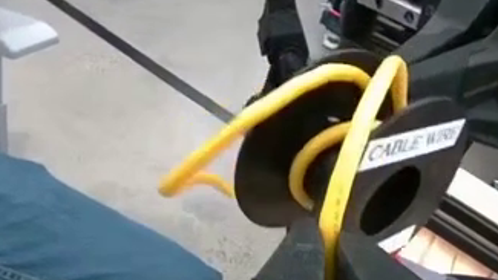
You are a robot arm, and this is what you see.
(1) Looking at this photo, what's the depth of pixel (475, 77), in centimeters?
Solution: It's about 17.1 cm away.
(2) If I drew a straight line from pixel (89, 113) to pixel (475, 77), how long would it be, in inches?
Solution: The distance is about 69.7 in.
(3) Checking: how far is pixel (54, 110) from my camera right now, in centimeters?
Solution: 178.2 cm or so.
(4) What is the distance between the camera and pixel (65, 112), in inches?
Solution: Roughly 70.5 in from the viewpoint.
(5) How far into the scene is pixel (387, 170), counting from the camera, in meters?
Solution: The camera is 0.125 m from pixel (387, 170).
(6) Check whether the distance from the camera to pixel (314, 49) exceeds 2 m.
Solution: yes
